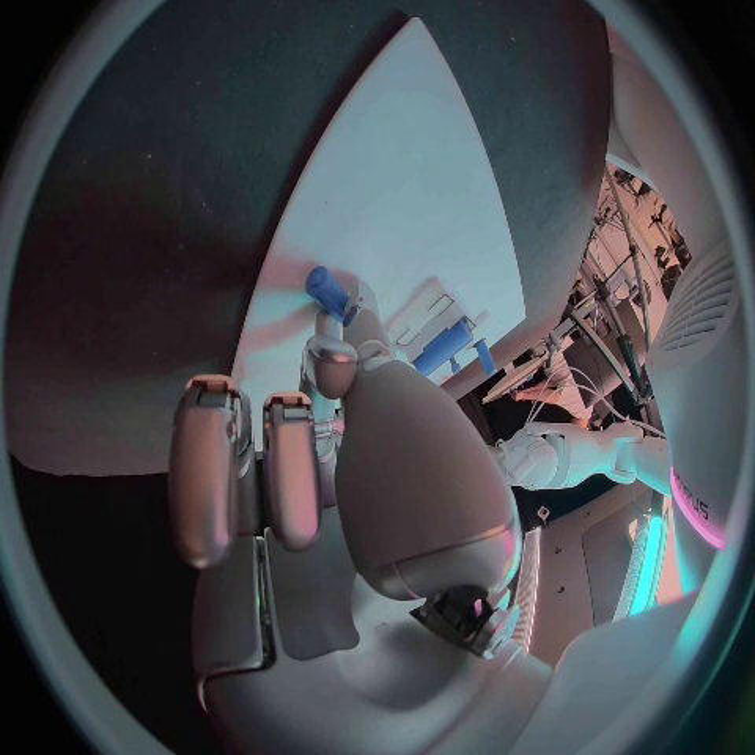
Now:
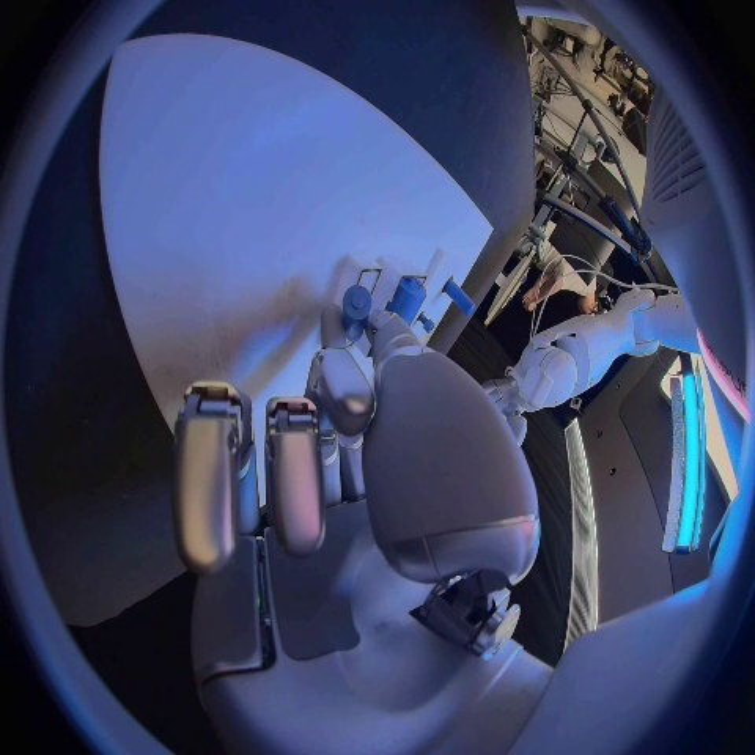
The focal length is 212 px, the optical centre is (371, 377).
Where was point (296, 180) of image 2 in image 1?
[442, 207]
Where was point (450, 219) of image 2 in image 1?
[502, 293]
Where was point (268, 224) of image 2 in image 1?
[413, 221]
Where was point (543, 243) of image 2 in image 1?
[557, 352]
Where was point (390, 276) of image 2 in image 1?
[455, 309]
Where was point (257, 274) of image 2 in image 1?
[387, 247]
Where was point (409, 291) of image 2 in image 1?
[465, 330]
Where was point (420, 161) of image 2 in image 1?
[504, 242]
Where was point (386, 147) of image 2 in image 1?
[492, 221]
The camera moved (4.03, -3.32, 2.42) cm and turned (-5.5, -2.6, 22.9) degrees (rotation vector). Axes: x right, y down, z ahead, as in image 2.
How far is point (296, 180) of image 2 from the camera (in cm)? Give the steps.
Match in image 1: (442, 207)
Lens distortion: too large to triangulate
Depth ≈ 6.9 cm
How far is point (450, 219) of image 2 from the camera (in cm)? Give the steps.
Match in image 1: (502, 293)
Lens distortion: too large to triangulate
Depth ≈ 16.6 cm
